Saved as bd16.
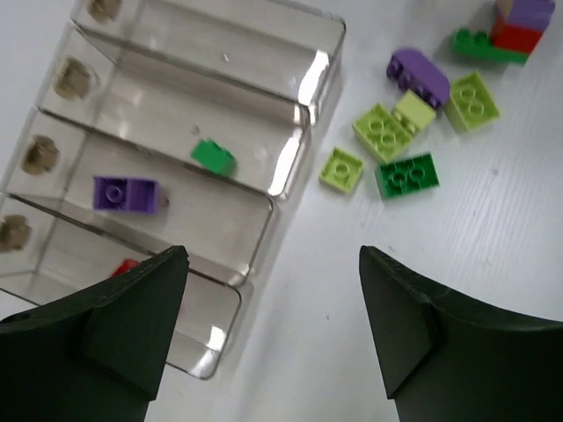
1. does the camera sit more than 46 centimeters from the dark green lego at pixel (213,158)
no
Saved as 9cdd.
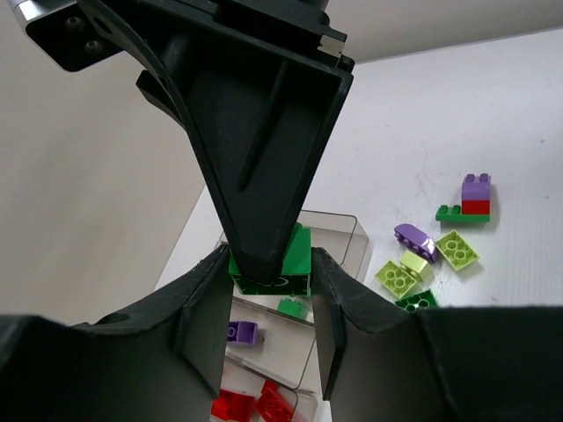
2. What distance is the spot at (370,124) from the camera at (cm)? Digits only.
63.0
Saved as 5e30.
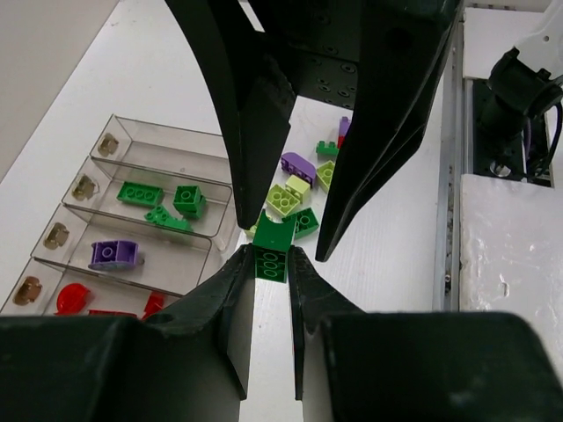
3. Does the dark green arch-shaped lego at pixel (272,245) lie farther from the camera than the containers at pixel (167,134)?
no
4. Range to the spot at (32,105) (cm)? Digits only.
59.3
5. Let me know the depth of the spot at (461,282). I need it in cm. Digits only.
45.7
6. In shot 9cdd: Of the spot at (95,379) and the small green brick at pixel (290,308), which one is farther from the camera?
small green brick at pixel (290,308)
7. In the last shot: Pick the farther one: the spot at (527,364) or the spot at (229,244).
spot at (229,244)
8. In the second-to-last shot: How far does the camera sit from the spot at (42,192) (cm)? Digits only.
51.3
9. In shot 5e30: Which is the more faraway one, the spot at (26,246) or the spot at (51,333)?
spot at (26,246)
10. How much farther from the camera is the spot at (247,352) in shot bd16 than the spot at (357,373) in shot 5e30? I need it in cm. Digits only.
29.9
